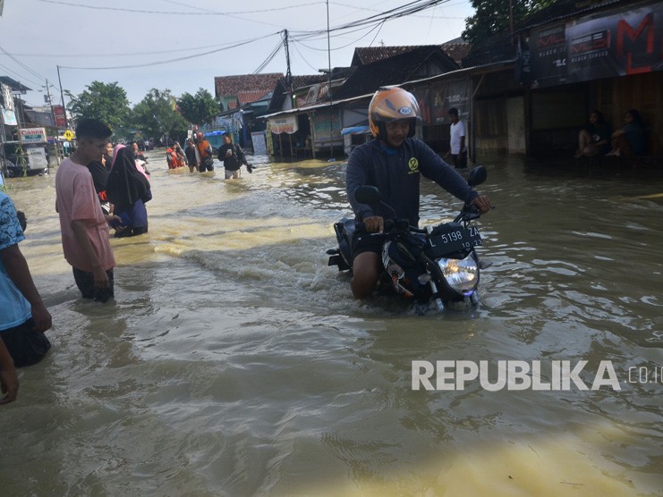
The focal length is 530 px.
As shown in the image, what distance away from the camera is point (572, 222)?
7.33m

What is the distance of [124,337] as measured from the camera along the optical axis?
459cm

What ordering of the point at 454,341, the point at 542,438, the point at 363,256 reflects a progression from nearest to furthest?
the point at 542,438, the point at 454,341, the point at 363,256

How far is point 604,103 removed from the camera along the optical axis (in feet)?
43.1

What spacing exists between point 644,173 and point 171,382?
10227 mm

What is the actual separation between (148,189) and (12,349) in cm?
453

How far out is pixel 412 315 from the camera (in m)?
4.24

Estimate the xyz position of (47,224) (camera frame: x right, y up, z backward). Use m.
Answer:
(-6.72, 0.56, -12.80)

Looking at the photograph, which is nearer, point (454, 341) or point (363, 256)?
point (454, 341)

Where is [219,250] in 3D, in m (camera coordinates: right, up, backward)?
(-1.68, -0.03, -8.07)

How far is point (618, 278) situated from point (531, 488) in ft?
10.8

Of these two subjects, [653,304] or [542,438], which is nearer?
[542,438]

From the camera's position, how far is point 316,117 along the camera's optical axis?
28.4 meters

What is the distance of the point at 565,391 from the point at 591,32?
10.8 metres

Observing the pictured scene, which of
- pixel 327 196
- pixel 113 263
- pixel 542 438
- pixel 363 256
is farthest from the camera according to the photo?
pixel 327 196

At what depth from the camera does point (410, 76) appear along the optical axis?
24949 millimetres

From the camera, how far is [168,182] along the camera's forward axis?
22.0 meters

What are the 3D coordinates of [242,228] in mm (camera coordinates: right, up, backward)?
(-1649, 375, -9995)

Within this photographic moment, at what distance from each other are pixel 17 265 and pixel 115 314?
7.23 feet

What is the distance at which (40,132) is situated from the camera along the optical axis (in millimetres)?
35942

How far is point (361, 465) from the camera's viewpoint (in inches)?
94.0

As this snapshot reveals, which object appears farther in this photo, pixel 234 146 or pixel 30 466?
pixel 234 146

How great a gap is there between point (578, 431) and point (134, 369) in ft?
9.38
